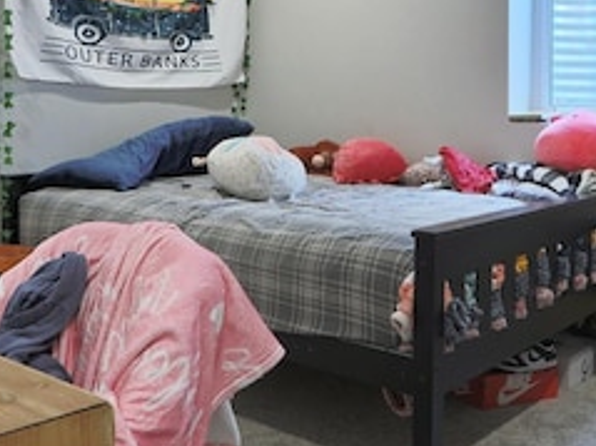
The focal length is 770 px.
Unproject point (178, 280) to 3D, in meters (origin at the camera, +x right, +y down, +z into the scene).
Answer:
(-0.20, 0.09, 1.27)

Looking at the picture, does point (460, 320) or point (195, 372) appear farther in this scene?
point (460, 320)

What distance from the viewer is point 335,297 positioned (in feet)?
7.34

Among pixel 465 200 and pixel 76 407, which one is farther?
pixel 465 200

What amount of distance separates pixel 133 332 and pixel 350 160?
2274 millimetres

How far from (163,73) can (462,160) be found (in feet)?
4.96

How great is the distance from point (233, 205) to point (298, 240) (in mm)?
529

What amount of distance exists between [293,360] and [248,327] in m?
1.08

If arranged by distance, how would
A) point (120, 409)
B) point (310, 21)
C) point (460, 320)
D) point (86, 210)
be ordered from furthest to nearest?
point (310, 21) → point (86, 210) → point (460, 320) → point (120, 409)

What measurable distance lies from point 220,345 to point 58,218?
6.15ft

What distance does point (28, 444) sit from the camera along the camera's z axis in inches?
26.3

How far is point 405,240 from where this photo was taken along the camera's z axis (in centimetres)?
218

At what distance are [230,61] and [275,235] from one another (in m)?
1.91

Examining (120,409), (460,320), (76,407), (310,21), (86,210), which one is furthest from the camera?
(310,21)

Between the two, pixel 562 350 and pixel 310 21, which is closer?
pixel 562 350

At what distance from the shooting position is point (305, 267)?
2296mm

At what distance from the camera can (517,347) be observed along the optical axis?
2.45 metres

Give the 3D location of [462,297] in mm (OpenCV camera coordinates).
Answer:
(443, 191, 2145)

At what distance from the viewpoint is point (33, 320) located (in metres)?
1.31

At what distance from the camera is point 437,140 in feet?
11.5

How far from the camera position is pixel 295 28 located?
155 inches

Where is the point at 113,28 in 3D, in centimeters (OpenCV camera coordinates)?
(-86, -90, 345)

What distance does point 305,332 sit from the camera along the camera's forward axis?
2.31 m
